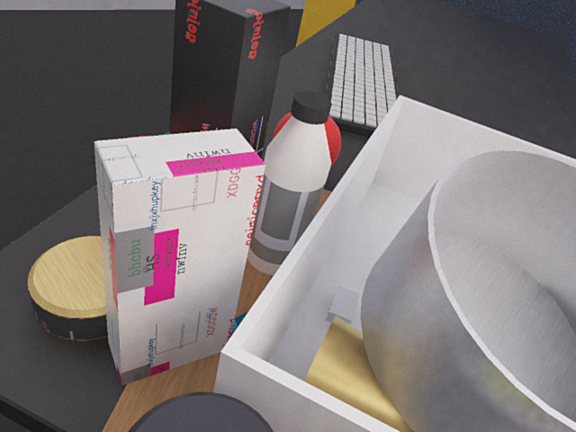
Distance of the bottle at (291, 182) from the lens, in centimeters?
About 36.9 cm.

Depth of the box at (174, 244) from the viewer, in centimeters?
About 25.9 cm.

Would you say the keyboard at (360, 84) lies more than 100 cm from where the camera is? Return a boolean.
False

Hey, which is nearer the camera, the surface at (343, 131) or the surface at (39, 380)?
The surface at (39, 380).

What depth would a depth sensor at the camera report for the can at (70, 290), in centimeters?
About 33.7 cm.

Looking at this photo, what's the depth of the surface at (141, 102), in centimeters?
About 230.8 cm.

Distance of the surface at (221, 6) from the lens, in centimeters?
About 34.5 cm.

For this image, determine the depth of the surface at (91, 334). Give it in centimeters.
About 34.0 cm.

